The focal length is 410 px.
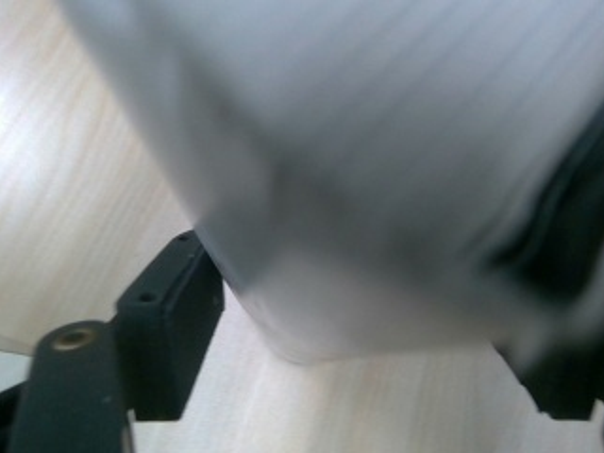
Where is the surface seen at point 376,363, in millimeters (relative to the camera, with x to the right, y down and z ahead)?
(39, 72, 214)

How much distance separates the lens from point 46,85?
28.8 centimetres

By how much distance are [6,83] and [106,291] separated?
178 mm

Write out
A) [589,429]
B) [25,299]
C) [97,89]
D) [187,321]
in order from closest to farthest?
[187,321]
[589,429]
[25,299]
[97,89]

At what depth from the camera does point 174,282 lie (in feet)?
0.253

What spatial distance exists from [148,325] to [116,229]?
196mm

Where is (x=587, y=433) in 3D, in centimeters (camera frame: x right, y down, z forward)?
(14.1, 10.2, 19.9)

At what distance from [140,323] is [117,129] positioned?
239 mm

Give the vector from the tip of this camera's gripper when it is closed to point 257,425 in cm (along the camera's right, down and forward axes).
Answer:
(-3.3, 9.2, 9.1)

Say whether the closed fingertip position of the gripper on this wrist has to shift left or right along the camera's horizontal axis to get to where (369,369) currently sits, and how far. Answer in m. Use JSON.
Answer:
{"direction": "right", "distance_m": 0.024}

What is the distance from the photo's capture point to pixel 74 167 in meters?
0.262

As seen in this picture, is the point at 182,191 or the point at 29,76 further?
the point at 29,76

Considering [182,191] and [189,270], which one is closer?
[189,270]

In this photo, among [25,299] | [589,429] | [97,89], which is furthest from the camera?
[97,89]

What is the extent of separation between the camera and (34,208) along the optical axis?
0.827ft

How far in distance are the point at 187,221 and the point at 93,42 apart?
0.547 feet

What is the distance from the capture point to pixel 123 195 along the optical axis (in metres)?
0.255

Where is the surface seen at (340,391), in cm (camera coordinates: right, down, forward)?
(2.0, 8.5, 20.9)

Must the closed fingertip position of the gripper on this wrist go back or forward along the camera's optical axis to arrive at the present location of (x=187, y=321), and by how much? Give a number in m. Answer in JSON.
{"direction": "back", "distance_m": 0.034}

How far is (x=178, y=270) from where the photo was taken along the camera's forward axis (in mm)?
81

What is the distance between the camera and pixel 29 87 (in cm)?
28.7

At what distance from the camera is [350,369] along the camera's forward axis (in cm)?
21.3

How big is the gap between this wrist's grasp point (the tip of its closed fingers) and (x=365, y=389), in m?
0.124

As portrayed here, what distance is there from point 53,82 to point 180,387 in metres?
0.295

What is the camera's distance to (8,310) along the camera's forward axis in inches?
9.01

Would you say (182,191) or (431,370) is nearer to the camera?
(431,370)

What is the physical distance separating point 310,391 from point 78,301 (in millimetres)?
138
